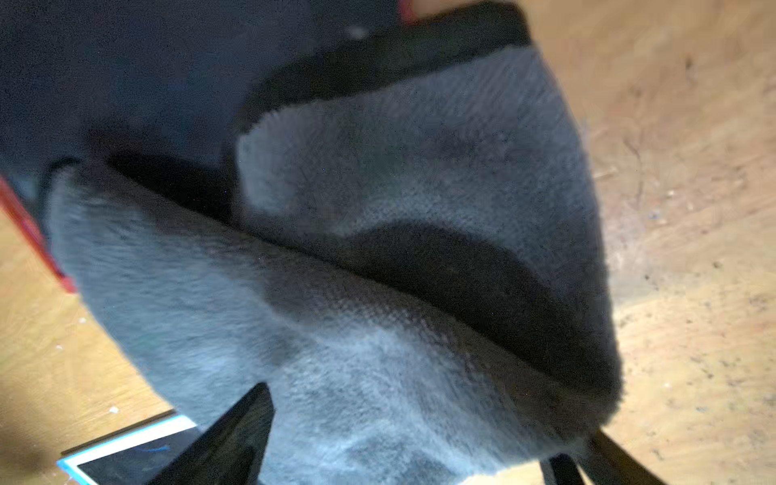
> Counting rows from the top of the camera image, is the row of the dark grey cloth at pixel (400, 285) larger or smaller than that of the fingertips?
The row number is smaller for the dark grey cloth at pixel (400, 285).
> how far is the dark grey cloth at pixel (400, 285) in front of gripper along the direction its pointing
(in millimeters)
21 millimeters ahead.
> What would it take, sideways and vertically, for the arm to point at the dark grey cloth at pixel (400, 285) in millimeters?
That's 4 millimeters right and 29 millimeters up.
